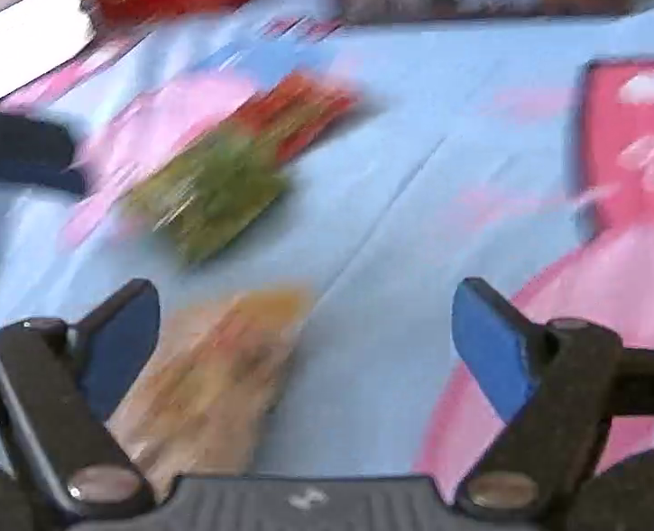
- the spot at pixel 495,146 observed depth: 27.0 centimetres
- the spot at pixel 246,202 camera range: 27.8 centimetres
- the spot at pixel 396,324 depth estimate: 21.5 centimetres
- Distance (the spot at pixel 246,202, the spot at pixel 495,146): 10.6 centimetres
